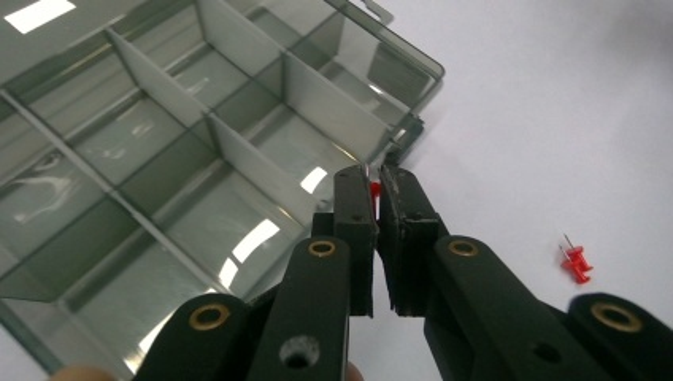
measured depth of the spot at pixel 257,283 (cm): 16
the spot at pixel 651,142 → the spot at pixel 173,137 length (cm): 31
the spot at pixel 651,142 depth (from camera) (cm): 24
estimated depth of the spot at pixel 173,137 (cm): 18
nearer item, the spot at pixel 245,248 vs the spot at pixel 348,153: spot at pixel 245,248
